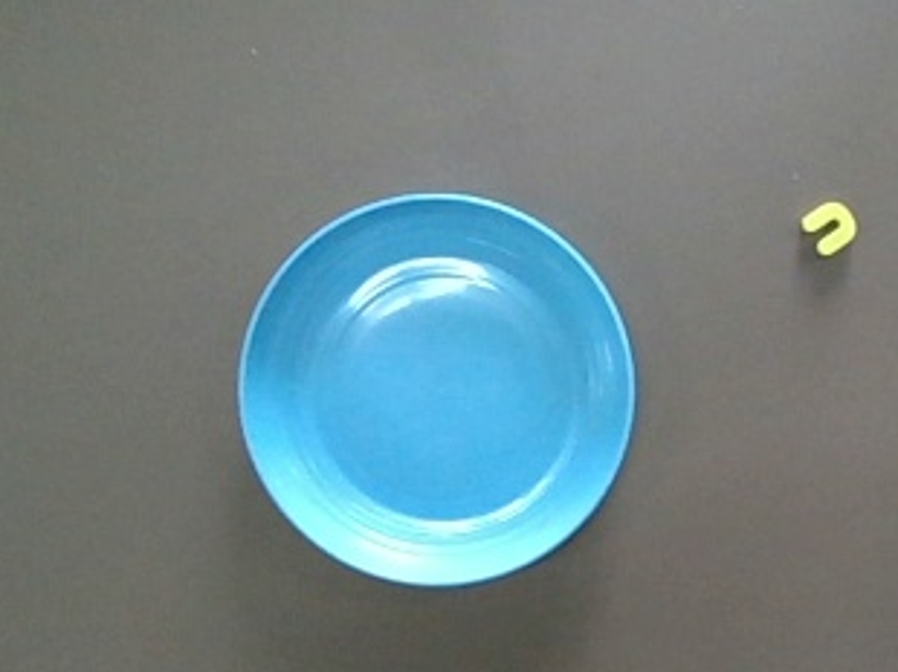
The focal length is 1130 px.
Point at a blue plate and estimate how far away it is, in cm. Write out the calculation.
Location: (438, 357)
Opposite edges: (241, 389), (632, 389)
Apparent size = 632 - 241 = 391 px
True size ≈ 19.7 cm
Depth = focal length · true size / apparent size = 1130 · 19.7 / 391 = 56.9 cm
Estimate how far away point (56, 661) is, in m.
0.586
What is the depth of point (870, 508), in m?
0.597
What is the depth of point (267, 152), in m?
0.579
